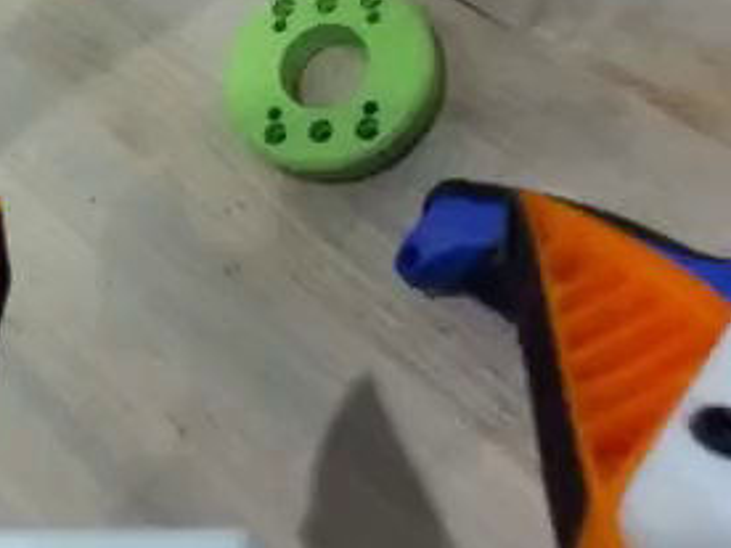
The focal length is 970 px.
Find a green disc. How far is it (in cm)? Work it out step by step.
Location: (337, 141)
Endpoints: (229, 78), (440, 78)
Size in pixels = 440 − 229 = 211 px
Actual size ≈ 8.8 cm
Distance = focal length × actual size / size in pixels = 970 × 8.8 / 211 = 40.5 cm
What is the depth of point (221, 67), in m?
0.437
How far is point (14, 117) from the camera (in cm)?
47.1
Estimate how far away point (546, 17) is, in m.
0.389
